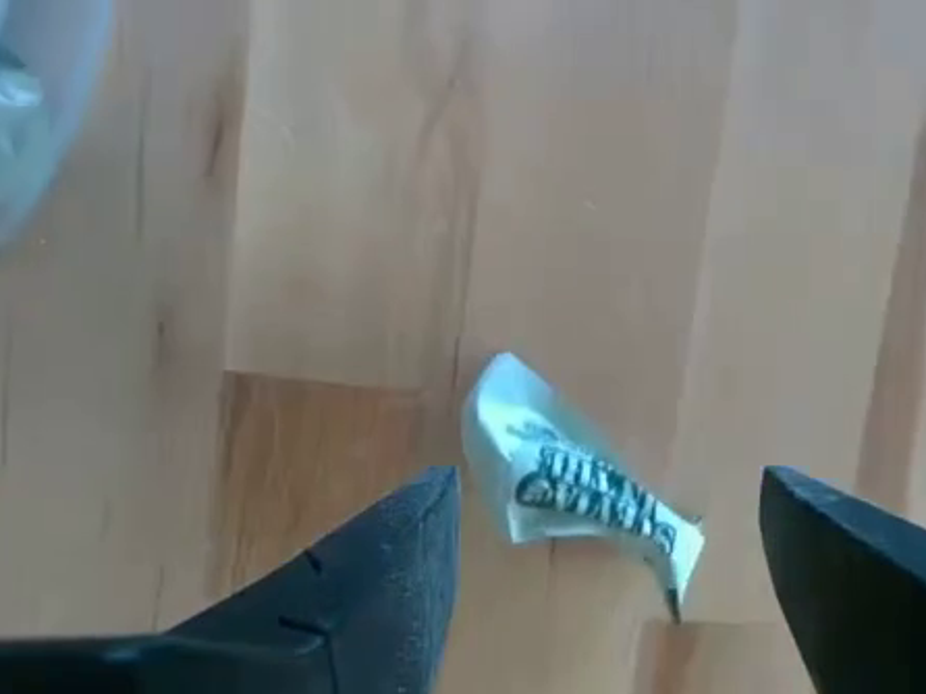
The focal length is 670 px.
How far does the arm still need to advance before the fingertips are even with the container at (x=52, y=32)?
3.2 cm.

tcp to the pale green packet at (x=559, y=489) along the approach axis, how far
1.4 cm.

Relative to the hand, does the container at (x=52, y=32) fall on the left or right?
Left.

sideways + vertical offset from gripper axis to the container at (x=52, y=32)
9.6 cm left / 7.1 cm up.

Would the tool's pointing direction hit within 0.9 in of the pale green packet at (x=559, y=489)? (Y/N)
Y.

